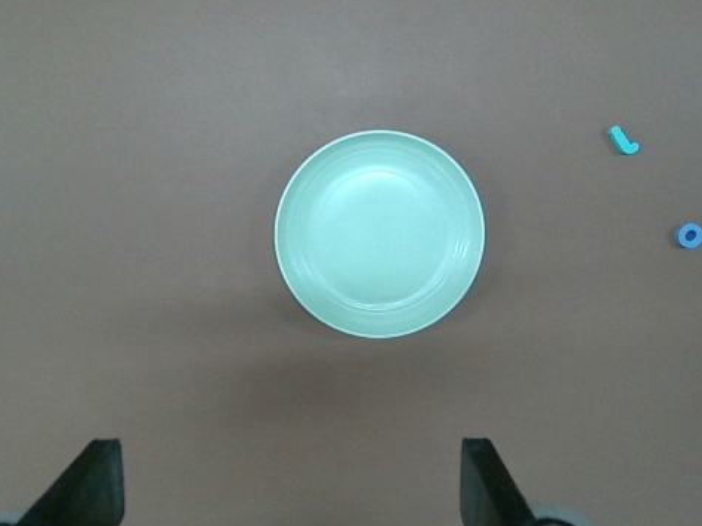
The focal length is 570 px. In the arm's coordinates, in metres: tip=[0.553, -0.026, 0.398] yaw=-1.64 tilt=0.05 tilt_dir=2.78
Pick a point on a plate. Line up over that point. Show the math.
Plate: at (379, 216)
Spot straight below the gripper: (325, 240)
Offset right in the image: about 0.053 m
Offset up in the image: about 0.023 m
Image right, in the arm's axes = (cos(yaw), sin(yaw)) = (cos(-1.64), sin(-1.64)) = (-0.069, -0.998)
Image up, in the arm's axes = (-sin(yaw), cos(yaw)) = (0.998, -0.069)
Move = offset right * image right + offset up * image up = 0.053 * (-0.069, -0.998) + 0.023 * (0.998, -0.069) = (0.019, -0.054) m
Target = tip + move = (0.553, -0.026) + (0.019, -0.054) = (0.572, -0.080) m
Distance to move = sqrt(0.019^2 + (-0.054)^2) = 0.057 m
Lined up to begin with (within 0.02 m)? 0.057 >= 0.02, so no
